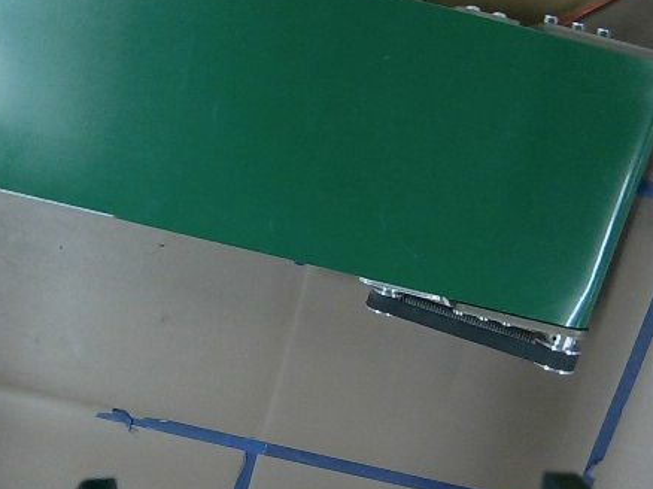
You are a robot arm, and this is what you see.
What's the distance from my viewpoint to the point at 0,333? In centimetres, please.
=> approx. 46 cm
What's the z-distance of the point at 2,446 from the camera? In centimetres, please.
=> approx. 48 cm
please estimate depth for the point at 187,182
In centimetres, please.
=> approx. 37 cm
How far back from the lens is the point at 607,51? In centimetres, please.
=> approx. 37 cm
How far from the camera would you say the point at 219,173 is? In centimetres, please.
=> approx. 37 cm
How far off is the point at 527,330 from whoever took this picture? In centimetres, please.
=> approx. 41 cm
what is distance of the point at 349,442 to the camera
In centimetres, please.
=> approx. 50 cm
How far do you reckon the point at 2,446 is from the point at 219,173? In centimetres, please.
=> approx. 28 cm
